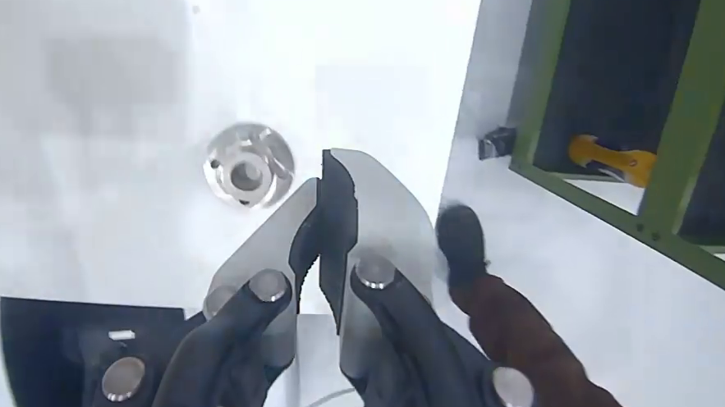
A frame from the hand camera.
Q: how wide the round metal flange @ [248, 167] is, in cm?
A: 5.7
